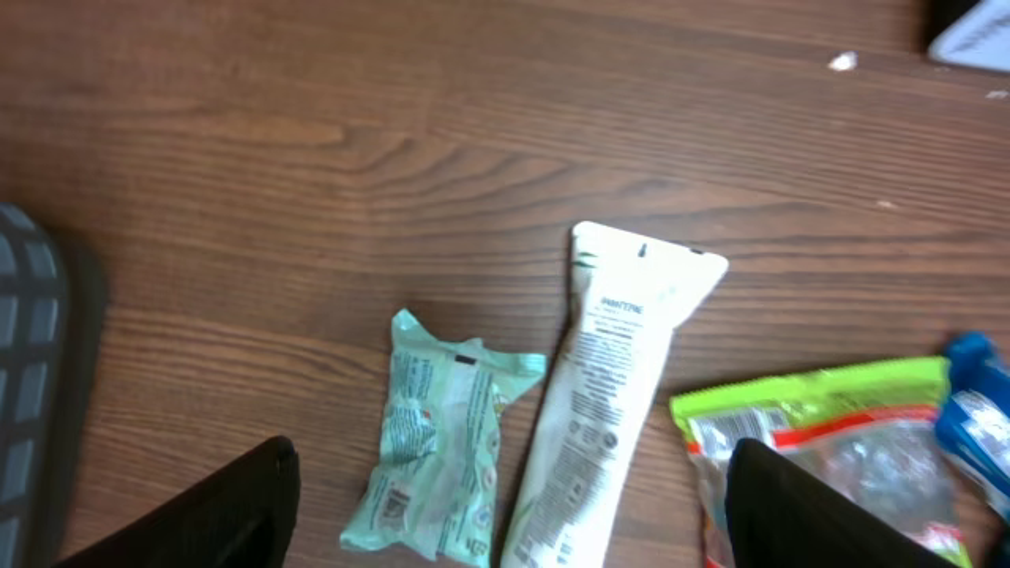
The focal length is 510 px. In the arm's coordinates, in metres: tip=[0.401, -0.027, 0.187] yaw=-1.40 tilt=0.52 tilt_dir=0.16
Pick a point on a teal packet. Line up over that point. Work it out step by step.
Teal packet: pixel (426, 510)
Going straight down, the gripper lands at: (501, 375)
Gap right in the picture ≈ -0.037 m
Gap up in the picture ≈ -0.069 m
Picture right, in the arm's axes = (cos(yaw), sin(yaw)) = (cos(-1.40), sin(-1.40)) = (0.170, -0.985)
Picture up, in the arm's axes = (-sin(yaw), cos(yaw)) = (0.985, 0.170)
Move = gap right · picture right + gap up · picture up = -0.037 · (0.170, -0.985) + (-0.069) · (0.985, 0.170) = (-0.074, 0.025) m
New position = tip + move = (0.401, -0.027) + (-0.074, 0.025) = (0.327, -0.002) m
Distance to move = √((-0.074)² + 0.025²) = 0.078 m
Already lined up (within 0.02 m)? 0.078 ≥ 0.02, so no
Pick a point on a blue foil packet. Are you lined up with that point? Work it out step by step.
Blue foil packet: pixel (972, 423)
Going straight down, the gripper lands at: (501, 375)
Gap right in the picture ≈ 0.234 m
Gap up in the picture ≈ -0.023 m
Picture right, in the arm's axes = (cos(yaw), sin(yaw)) = (cos(-1.40), sin(-1.40)) = (0.170, -0.985)
Picture up, in the arm's axes = (-sin(yaw), cos(yaw)) = (0.985, 0.170)
Move = gap right · picture right + gap up · picture up = 0.234 · (0.170, -0.985) + (-0.023) · (0.985, 0.170) = (0.017, -0.234) m
New position = tip + move = (0.401, -0.027) + (0.017, -0.234) = (0.418, -0.261) m
Distance to move = √(0.017² + (-0.234)²) = 0.235 m
Lined up (within 0.02 m)? 0.235 ≥ 0.02, so no
